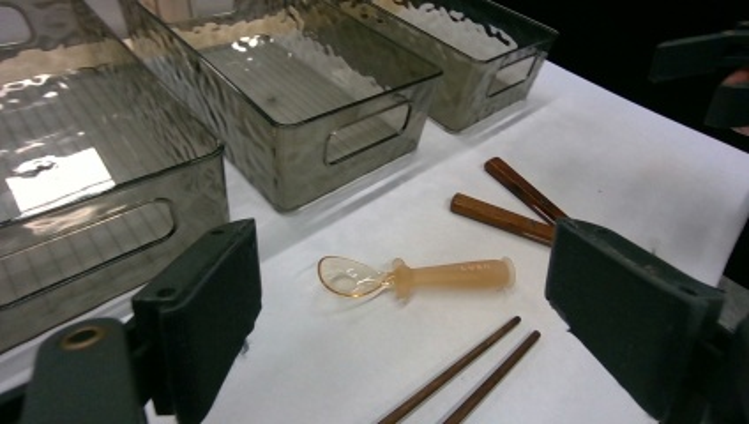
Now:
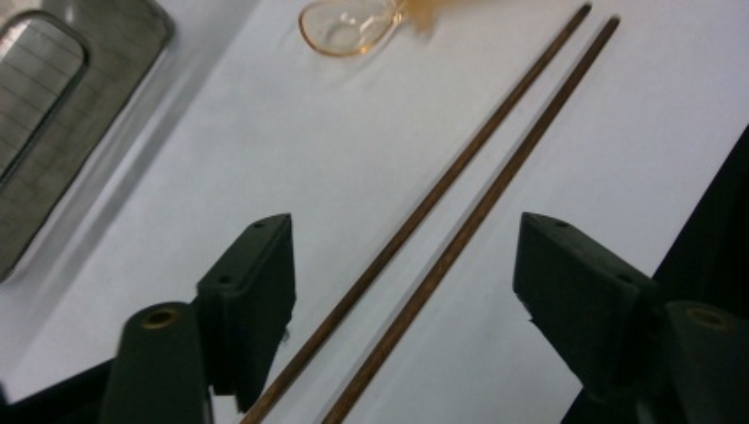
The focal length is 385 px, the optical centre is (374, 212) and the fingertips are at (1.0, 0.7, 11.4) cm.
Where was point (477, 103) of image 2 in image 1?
[431, 361]
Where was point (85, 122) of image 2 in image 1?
[128, 275]
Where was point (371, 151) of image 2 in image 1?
[337, 372]
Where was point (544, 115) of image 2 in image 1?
[481, 388]
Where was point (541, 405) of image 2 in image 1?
out of view
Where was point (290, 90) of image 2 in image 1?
[291, 306]
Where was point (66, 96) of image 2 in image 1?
[130, 254]
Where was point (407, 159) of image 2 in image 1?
[364, 389]
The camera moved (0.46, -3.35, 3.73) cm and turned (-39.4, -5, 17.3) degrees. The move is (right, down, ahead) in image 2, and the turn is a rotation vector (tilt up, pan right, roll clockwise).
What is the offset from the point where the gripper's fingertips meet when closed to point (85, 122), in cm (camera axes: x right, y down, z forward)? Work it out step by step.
In image 1: (128, 275)
Lens distortion: small
With the camera's turn undone = (128, 275) rotated by (39.4, 5, -17.3) degrees = (148, 71)
Disparity in x = 148 - 85 = 63 px
Pixels from centre = 148 - 374 = -226 px
Depth = (focal length * move right - pixels from centre * move ahead) / disparity = (385 * 0.46 - (-226) * 3.73) / 63 = (177.1 - (-842.98)) / 63 = 1020.08 / 63 = 16.2 cm
Right of the camera = (x - centre x) * depth / focal length = (85 - 374) * 16.2 / 385 = -12.2 cm
Down from the camera = (y - centre y) * depth / focal length = (122 - 212) * 16.2 / 385 = -3.8 cm
From the fingertips = (right, down, depth) - fingertips = (-12.2, -3.8, 16.2) - (1.0, 0.7, 11.4) = (-13.2, -4.5, 4.8) cm
Would the fingertips close on that exact spot? no
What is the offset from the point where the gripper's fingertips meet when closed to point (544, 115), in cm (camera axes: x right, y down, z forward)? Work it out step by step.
In image 1: (481, 388)
Lens distortion: small
With the camera's turn undone = (481, 388) rotated by (39.4, 5, -17.3) degrees = (521, 69)
Disparity in y = 69 - 115 = -46 px
Pixels from centre = 69 - 212 = -143 px
Depth = (focal length * move down - pixels from centre * move ahead) / disparity = (385 * (-3.35) - (-143) * 3.73) / (-46) = (-1289.75 - (-533.39)) / (-46) = -756.36 / (-46) = 16.4 cm
Right of the camera = (x - centre x) * depth / focal length = (544 - 374) * 16.4 / 385 = 7.2 cm
Down from the camera = (y - centre y) * depth / focal length = (115 - 212) * 16.4 / 385 = -4.1 cm
From the fingertips = (right, down, depth) - fingertips = (7.2, -4.1, 16.4) - (1.0, 0.7, 11.4) = (6.2, -4.8, 5.0) cm
Would the fingertips close on that exact spot? no
